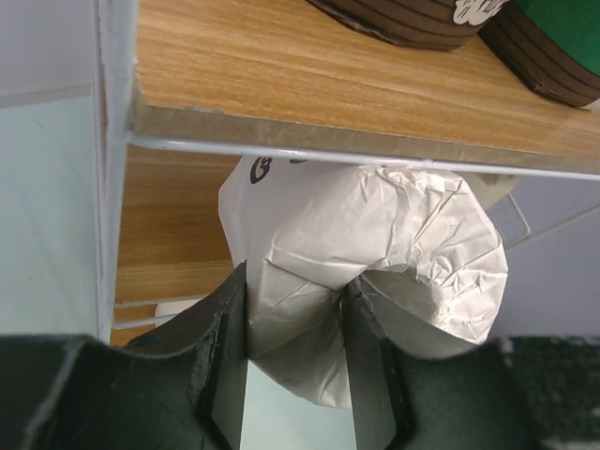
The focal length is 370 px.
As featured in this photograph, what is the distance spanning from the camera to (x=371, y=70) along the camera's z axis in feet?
0.377

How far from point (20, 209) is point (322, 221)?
0.467 m

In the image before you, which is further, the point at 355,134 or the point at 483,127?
the point at 483,127

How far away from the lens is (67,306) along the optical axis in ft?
1.333

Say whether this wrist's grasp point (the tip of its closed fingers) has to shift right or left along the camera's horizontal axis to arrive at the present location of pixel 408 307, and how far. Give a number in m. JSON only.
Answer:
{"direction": "right", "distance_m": 0.042}

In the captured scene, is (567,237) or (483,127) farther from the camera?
(567,237)

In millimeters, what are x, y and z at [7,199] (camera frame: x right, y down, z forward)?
(-350, -34, 429)

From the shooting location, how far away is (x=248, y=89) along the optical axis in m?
0.086

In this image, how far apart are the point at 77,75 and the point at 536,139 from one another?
0.615 m

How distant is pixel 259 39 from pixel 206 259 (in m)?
0.166

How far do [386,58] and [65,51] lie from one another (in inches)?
21.71

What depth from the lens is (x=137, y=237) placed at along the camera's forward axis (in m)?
0.225

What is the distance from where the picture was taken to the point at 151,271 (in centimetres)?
22.0

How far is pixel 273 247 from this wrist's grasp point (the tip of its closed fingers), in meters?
0.040

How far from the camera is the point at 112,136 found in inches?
3.05

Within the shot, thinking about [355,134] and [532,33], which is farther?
[532,33]

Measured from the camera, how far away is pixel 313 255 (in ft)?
0.369

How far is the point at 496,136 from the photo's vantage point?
0.134 meters

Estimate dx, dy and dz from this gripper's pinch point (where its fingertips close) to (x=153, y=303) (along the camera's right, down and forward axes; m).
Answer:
(-0.086, 0.027, 0.065)

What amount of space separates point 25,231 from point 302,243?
0.448m

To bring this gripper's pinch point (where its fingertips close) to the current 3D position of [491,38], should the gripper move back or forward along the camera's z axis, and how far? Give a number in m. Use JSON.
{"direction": "forward", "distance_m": 0.023}

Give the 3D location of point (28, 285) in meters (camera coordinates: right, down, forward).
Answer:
(-0.302, 0.063, 0.399)

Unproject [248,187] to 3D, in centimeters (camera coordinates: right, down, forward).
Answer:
(-2.1, -1.6, 14.3)

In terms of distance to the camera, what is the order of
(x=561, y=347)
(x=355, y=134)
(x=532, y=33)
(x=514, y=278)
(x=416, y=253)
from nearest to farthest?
1. (x=561, y=347)
2. (x=355, y=134)
3. (x=416, y=253)
4. (x=532, y=33)
5. (x=514, y=278)

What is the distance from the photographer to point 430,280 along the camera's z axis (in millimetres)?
132

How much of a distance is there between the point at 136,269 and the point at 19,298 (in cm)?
27.5

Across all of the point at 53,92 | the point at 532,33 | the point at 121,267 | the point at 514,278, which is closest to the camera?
the point at 532,33
